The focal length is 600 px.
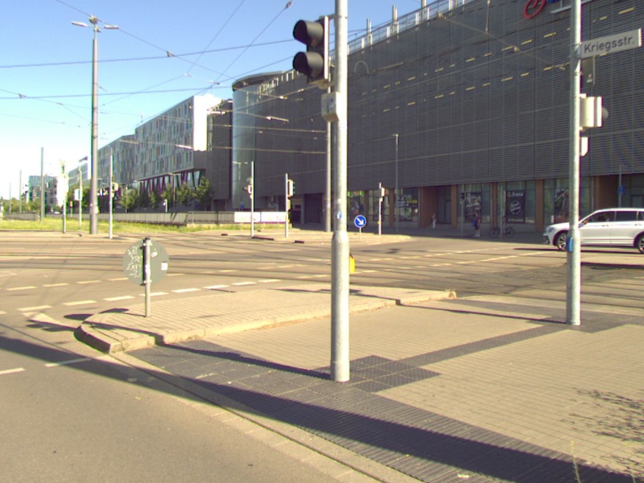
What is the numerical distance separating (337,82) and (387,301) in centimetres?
457

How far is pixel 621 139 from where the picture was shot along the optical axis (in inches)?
1738

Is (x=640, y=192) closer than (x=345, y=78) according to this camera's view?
No

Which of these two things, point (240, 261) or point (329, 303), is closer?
point (329, 303)

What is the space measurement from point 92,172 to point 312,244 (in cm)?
1501

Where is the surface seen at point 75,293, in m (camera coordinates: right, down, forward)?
(-4.52, 0.92, 11.00)

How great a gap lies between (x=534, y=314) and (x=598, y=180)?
42964 millimetres

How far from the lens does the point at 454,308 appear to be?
8753 mm

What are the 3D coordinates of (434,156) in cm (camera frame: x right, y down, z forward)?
(1167, -868, 6214)

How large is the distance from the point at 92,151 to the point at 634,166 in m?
37.1

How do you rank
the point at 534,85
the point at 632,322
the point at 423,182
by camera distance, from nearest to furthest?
the point at 632,322 < the point at 534,85 < the point at 423,182

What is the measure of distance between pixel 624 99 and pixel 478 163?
15.3 meters

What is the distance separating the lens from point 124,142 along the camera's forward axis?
36.6 m

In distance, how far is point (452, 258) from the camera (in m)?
20.5

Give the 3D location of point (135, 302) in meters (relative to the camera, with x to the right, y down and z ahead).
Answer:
(-3.11, 0.98, 10.04)

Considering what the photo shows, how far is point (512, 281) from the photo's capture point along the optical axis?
1303 centimetres

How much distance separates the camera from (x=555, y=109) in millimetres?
49578

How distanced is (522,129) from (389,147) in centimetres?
2000

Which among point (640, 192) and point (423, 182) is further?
point (423, 182)

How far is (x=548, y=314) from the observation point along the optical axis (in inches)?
324

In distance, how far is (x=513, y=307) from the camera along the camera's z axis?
886 cm

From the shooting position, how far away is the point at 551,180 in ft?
166

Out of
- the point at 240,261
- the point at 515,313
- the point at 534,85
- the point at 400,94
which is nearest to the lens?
the point at 515,313
